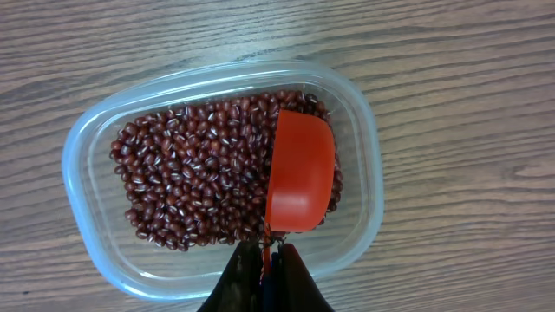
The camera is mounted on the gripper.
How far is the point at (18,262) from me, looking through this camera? about 22.2 centimetres
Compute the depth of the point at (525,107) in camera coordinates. about 21.5 centimetres
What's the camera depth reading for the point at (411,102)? about 21.1 centimetres
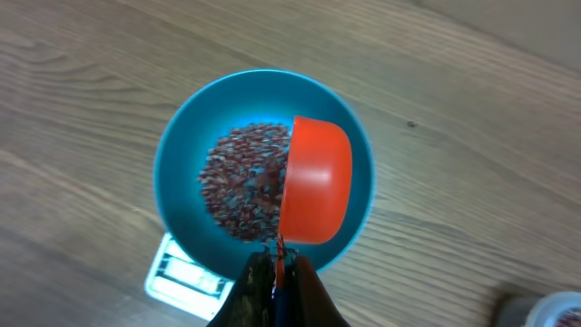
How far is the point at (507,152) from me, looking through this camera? about 34.5 centimetres
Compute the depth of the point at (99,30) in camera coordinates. about 34.7 centimetres
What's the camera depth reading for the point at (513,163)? about 34.3 centimetres
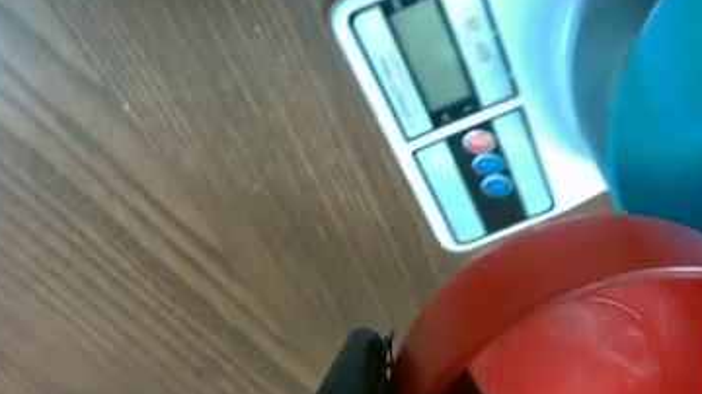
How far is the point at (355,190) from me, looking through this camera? about 31.8 centimetres
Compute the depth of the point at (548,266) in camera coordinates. about 8.0 centimetres
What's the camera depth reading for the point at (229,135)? about 28.9 centimetres
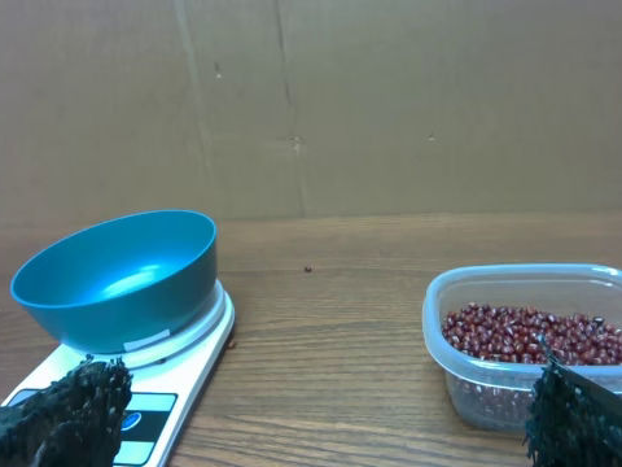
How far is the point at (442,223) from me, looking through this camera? about 57.4 centimetres
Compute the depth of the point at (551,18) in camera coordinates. about 47.4 centimetres
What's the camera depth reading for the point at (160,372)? about 34.6 centimetres
